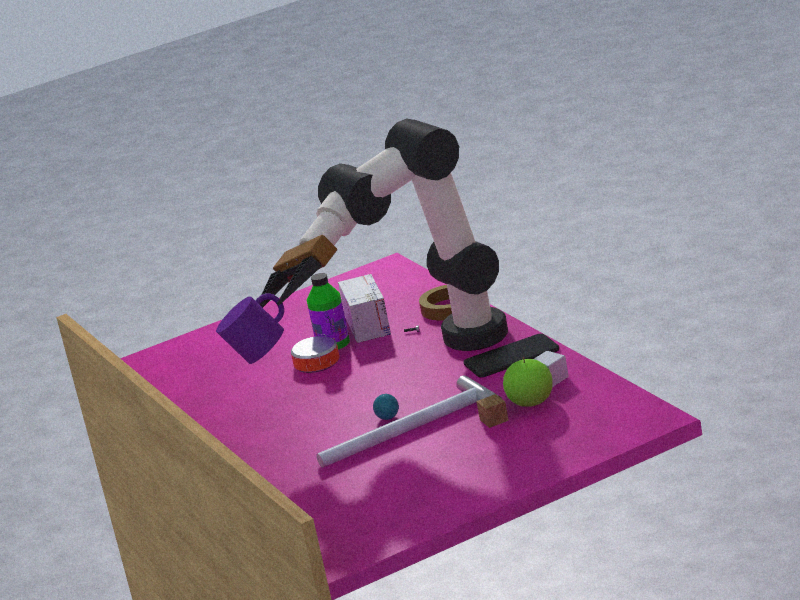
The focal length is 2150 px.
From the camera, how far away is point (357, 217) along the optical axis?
371.1 cm

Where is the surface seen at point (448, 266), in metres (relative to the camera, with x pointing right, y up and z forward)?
(0.086, 0.059, 3.785)

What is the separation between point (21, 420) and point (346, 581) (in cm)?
237.2

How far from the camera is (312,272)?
141.69 inches

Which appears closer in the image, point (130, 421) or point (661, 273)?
point (130, 421)

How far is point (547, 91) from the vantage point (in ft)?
22.877

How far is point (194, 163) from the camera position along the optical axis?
22.805 feet

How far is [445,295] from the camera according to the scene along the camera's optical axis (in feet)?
13.297

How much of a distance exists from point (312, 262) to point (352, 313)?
13.59 inches

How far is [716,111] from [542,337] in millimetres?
2877

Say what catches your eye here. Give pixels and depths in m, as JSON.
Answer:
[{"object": "hammer", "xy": [407, 422], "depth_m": 3.582}, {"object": "block", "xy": [492, 410], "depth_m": 3.548}]

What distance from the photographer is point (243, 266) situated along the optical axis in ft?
19.940

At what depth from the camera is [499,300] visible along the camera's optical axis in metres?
5.555

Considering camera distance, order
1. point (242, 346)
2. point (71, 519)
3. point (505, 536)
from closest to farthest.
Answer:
point (242, 346)
point (505, 536)
point (71, 519)

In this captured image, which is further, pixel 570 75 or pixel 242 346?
pixel 570 75

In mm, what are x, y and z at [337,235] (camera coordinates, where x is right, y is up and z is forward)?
(-108, 111, 3694)

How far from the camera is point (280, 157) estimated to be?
685.5 cm

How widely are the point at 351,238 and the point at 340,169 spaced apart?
237.2cm
